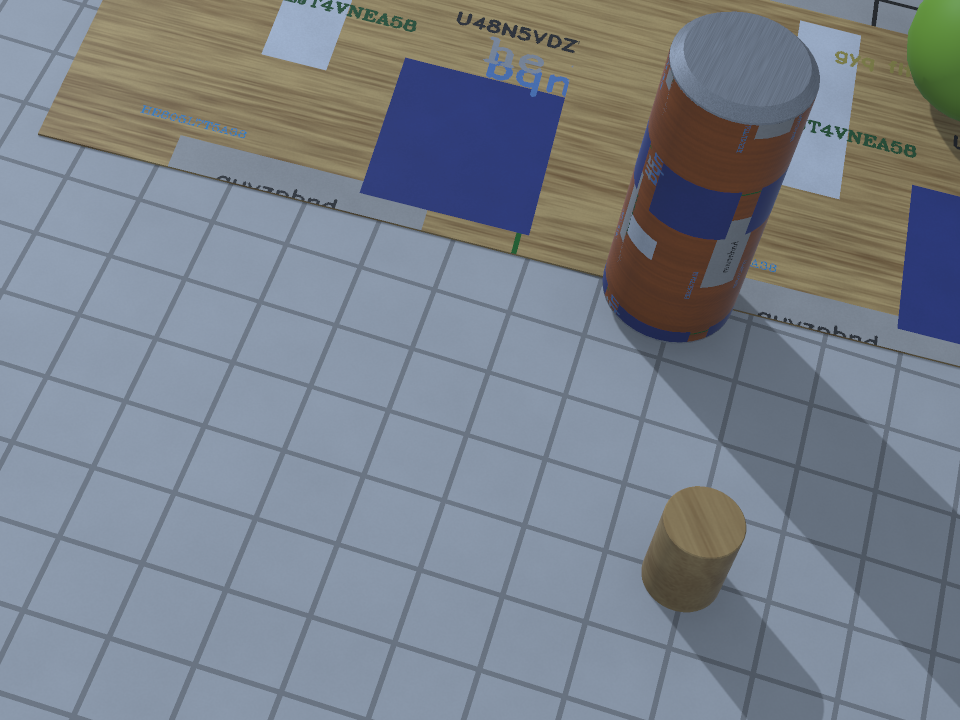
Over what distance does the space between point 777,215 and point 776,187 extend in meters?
0.11

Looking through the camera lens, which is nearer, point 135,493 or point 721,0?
point 135,493

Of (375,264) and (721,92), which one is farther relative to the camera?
(375,264)

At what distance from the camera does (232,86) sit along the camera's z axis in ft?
2.66

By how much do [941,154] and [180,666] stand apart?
1.323 ft

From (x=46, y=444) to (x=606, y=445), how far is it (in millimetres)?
206

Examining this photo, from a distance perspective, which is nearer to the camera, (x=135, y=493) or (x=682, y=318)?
(x=135, y=493)

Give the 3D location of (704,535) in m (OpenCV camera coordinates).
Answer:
(0.077, 0.060, 0.666)

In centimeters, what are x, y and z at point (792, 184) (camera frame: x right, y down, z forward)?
(13.2, -7.4, 82.0)

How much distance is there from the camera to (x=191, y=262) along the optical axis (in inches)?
29.70

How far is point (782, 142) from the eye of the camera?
66.9cm

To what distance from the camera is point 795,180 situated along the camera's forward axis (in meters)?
0.82

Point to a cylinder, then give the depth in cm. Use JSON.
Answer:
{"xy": [693, 548], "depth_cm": 66.3}

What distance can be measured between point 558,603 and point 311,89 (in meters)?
0.26

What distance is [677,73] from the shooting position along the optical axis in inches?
26.10

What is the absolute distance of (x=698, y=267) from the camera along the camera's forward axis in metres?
0.72

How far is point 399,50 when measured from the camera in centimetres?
83.5

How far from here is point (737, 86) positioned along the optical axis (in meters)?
0.66
